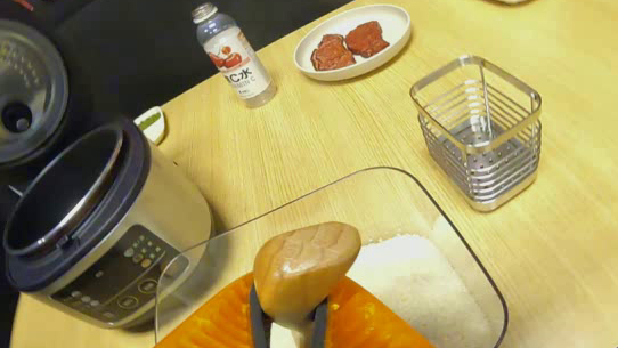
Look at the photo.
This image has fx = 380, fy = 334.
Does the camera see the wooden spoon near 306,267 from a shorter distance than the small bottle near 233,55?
Yes.

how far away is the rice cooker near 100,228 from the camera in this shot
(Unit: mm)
251 millimeters.

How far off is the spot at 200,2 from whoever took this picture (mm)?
663 millimeters.

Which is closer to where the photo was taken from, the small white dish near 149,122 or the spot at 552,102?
The spot at 552,102.

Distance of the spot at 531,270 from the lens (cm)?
24 centimeters.

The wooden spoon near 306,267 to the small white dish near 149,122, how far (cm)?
73 centimeters.

